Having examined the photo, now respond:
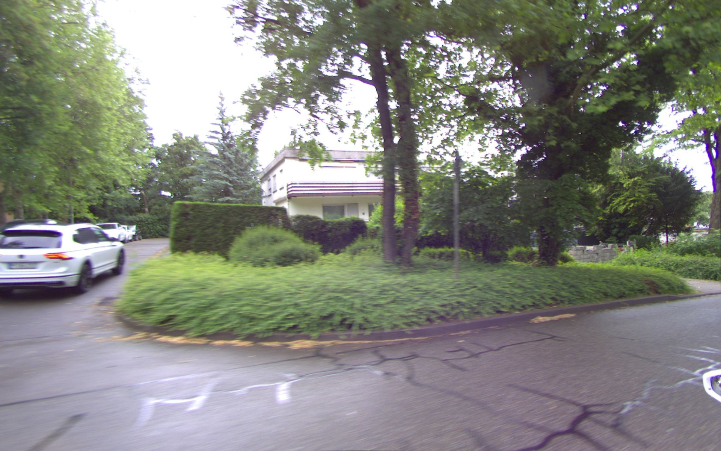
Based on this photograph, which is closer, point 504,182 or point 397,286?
point 397,286

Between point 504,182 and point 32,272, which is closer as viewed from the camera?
point 32,272

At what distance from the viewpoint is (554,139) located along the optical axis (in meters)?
11.7

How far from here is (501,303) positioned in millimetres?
7421

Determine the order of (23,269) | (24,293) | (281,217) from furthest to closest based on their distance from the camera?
(281,217)
(24,293)
(23,269)

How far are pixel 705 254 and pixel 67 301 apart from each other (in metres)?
26.0

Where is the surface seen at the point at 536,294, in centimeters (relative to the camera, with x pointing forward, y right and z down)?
(801, 376, 138)

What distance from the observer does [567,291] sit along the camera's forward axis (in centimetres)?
865

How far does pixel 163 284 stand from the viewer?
6.51 metres

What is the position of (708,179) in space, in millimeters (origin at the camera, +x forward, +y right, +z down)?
(21536, 20107, -2723)

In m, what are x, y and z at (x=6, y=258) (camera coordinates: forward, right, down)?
(7.72, -7.44, 0.61)

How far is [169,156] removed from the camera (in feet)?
150

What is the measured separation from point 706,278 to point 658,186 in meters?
11.1

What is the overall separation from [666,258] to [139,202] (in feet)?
188

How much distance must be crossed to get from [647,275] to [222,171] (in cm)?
2808

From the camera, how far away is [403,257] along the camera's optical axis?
9.43 metres

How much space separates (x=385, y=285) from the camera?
6.49 m

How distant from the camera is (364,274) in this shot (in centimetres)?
716

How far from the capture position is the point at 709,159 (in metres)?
21.4

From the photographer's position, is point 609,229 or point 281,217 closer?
point 281,217

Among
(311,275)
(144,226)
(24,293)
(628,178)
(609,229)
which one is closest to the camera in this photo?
(311,275)

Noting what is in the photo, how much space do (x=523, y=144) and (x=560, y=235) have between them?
3.75 m

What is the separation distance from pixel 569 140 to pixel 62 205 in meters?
33.5
